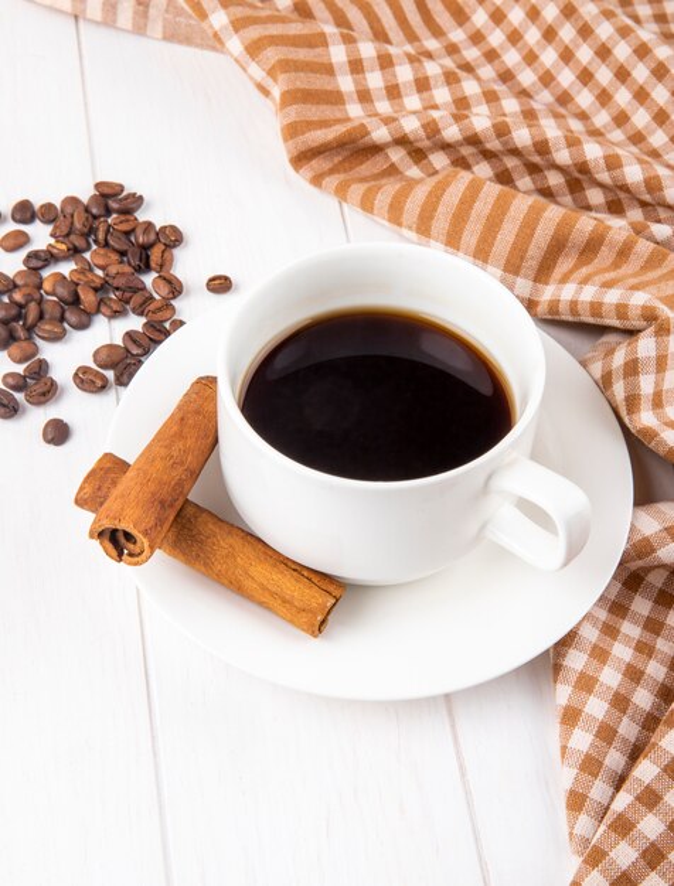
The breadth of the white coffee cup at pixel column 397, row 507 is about 9.5 cm.
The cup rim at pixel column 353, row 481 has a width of 8.7 cm.
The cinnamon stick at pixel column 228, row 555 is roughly 1.6 cm across.
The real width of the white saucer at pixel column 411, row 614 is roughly 13.4 cm.
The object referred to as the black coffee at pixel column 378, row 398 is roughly 7.5 cm long.
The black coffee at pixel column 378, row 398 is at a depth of 49.2 cm.
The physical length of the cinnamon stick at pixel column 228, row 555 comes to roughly 7.9 cm.
